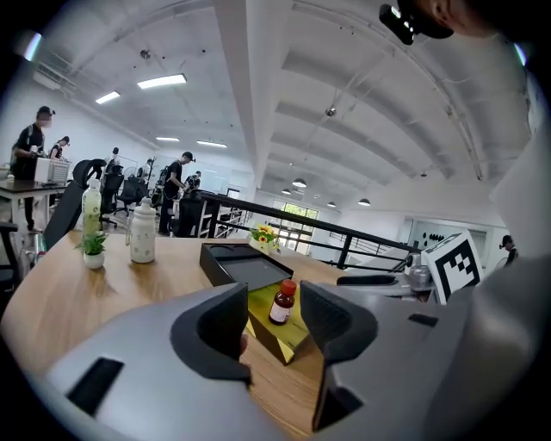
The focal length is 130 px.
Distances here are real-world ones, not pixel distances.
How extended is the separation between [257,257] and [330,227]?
0.960 meters

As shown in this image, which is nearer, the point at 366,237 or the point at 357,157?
the point at 366,237

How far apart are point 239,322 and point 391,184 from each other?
669.7 centimetres

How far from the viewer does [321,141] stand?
3.745 meters

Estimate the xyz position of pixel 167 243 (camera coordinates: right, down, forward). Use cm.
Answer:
(-47.1, 10.0, 47.1)

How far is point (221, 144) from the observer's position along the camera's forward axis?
4052 millimetres

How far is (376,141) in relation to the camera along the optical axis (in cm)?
283.5

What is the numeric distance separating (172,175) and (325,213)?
5.872 meters

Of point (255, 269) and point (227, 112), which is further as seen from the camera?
point (227, 112)

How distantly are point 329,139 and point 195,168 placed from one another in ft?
16.586

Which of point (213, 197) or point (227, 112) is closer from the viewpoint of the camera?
point (213, 197)

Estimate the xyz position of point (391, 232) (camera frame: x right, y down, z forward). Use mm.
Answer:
(4747, 511, 4269)

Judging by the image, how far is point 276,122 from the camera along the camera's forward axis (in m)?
3.384

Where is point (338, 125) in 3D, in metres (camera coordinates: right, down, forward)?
(1.700, -2.547, 2.815)

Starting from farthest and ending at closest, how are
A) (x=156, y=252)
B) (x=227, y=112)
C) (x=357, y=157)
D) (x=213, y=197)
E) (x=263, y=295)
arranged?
(x=357, y=157)
(x=227, y=112)
(x=213, y=197)
(x=156, y=252)
(x=263, y=295)

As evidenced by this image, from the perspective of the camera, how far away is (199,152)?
4554 millimetres

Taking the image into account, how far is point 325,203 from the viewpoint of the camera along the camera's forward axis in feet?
19.565

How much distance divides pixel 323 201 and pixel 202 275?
20.575 feet

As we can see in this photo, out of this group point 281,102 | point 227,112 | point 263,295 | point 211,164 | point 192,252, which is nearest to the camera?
point 263,295

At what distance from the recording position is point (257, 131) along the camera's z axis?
2041mm

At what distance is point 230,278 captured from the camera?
0.272m

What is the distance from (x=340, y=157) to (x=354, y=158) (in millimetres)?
503

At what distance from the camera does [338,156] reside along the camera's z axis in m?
4.244
